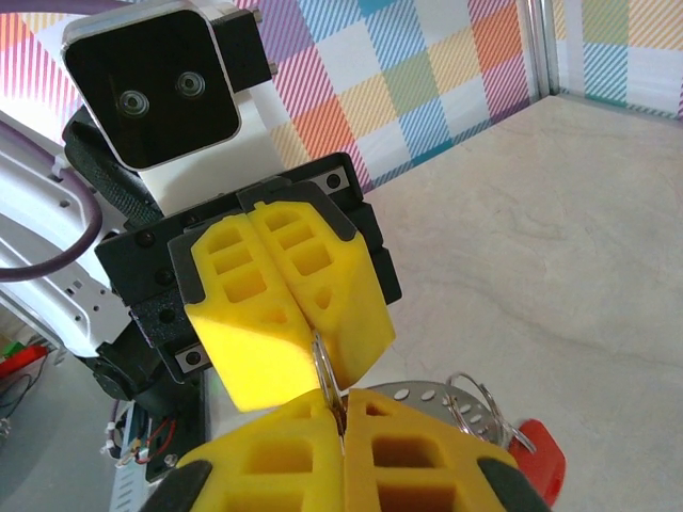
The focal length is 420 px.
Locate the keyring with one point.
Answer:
(322, 362)

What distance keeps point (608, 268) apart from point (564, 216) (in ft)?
0.338

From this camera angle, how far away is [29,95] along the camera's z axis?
568mm

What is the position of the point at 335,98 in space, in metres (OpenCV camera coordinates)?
(-0.002, -0.271, 0.713)

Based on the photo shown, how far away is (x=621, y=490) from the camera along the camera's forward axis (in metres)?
0.292

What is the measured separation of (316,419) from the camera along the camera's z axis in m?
0.077

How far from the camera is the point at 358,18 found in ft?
2.168

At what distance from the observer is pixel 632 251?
43.7 centimetres

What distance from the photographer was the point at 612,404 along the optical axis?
33.5 centimetres

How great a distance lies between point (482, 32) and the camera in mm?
728

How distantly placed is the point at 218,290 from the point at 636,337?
399 millimetres

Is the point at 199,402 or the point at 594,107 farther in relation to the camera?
the point at 594,107

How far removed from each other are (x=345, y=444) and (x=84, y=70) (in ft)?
0.385

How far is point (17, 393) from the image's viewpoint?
716 mm

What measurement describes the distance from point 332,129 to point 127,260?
64.0 centimetres

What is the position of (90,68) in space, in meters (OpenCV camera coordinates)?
(-0.068, -0.052, 0.114)

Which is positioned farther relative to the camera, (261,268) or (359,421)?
(261,268)

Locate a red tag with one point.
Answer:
[541,460]

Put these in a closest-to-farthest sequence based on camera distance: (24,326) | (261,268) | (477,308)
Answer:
(261,268), (477,308), (24,326)
